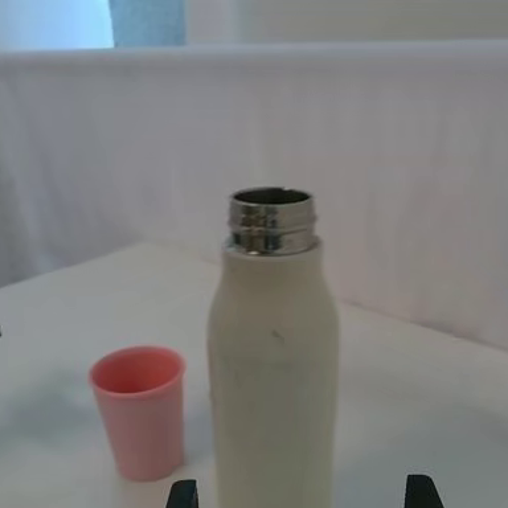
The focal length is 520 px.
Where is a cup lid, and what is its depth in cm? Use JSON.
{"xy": [139, 410], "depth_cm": 34.9}
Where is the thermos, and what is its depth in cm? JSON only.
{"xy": [273, 410], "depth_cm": 25.1}
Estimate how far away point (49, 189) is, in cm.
96.7
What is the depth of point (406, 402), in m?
0.479
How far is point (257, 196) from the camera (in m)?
0.251
